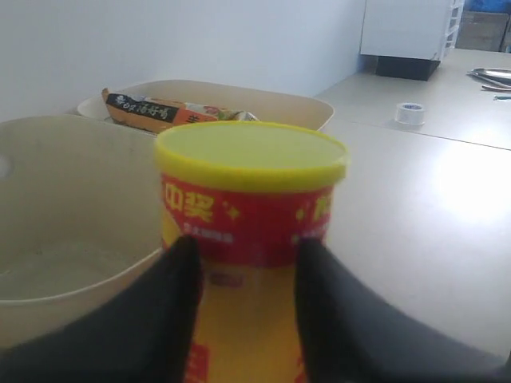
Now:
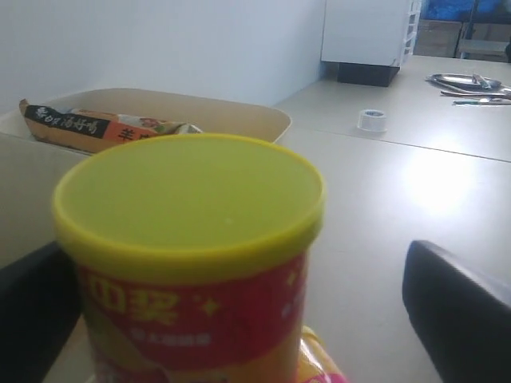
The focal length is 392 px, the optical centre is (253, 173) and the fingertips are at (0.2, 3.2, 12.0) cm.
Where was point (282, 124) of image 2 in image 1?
[325, 114]
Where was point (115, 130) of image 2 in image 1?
[183, 116]
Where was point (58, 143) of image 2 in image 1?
[134, 126]
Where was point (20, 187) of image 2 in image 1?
[101, 163]
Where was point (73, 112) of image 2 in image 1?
[147, 100]
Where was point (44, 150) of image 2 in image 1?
[124, 131]
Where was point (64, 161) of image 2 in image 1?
[140, 141]
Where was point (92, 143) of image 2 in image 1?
[163, 126]
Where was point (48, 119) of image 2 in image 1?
[126, 105]
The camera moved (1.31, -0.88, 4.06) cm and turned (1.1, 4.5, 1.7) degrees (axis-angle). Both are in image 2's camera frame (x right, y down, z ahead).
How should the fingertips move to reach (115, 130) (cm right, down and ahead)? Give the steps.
Same point in image 1: (183, 116)
Lens distortion: small
With the camera's turn undone = (183, 116) rotated by (-1.1, -4.5, -1.7) degrees = (149, 125)
Shift in x = 149 − 115 = 34 px
Pixels from centre = 149 − 253 = -104 px
Depth = (focal length × move right − pixels from centre × move ahead) ÷ shift = (392 × 1.31 − (-104) × 4.06) ÷ 34 = (513.52 − (-422.24)) ÷ 34 = 935.76 ÷ 34 = 27.5 cm
Right of the camera = (x − centre x) × depth ÷ focal length = (115 − 253) × 27.5 ÷ 392 = -9.7 cm
Down from the camera = (y − centre y) × depth ÷ focal length = (130 − 173) × 27.5 ÷ 392 = -3.0 cm
From the fingertips = (right, down, depth) − fingertips = (-9.7, -3.0, 27.5) − (0.2, 3.2, 12.0) = (-9.9, -6.2, 15.5) cm
If I closed now, would that point be between the fingertips? no
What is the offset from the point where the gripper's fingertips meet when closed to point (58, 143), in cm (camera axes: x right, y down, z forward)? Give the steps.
Same point in image 1: (134, 126)
Lens distortion: small
With the camera's turn undone = (134, 126) rotated by (-1.1, -4.5, -1.7) degrees = (98, 137)
Shift in x = 98 − 58 = 40 px
Pixels from centre = 98 − 253 = -155 px
Depth = (focal length × move right − pixels from centre × move ahead) ÷ shift = (392 × 1.31 − (-155) × 4.06) ÷ 40 = (513.52 − (-629.3)) ÷ 40 = 1142.82 ÷ 40 = 28.6 cm
Right of the camera ≈ -14.0 cm
Down from the camera ≈ -2.2 cm
From the fingertips = (right, down, depth) − fingertips = (-14.0, -2.2, 28.6) − (0.2, 3.2, 12.0) = (-14.2, -5.4, 16.6) cm
If I closed now, would that point be between the fingertips? no
